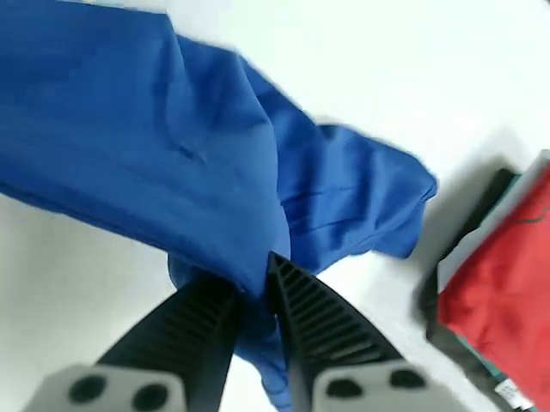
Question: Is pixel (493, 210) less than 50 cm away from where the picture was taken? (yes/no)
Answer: yes

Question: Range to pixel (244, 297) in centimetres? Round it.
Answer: 12 cm

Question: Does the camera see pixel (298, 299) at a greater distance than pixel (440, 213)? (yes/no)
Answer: no

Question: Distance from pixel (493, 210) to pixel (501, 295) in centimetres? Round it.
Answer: 6 cm

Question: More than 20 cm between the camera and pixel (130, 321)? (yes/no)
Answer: yes

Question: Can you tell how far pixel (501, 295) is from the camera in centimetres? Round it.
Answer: 24 cm

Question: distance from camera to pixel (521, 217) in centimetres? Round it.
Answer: 25 cm

